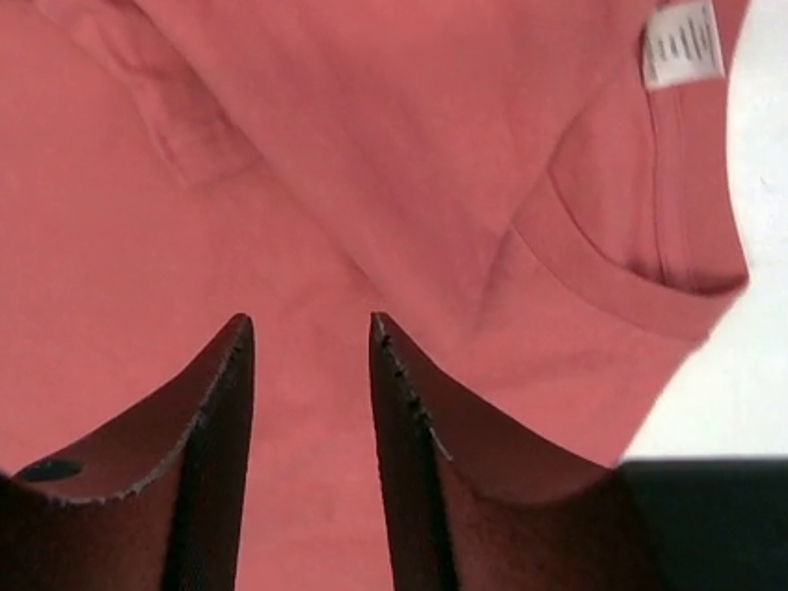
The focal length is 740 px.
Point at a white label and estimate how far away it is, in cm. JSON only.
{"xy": [684, 54], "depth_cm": 23.7}
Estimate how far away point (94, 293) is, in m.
0.30
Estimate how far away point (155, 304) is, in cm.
30.0
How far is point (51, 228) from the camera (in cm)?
29.4
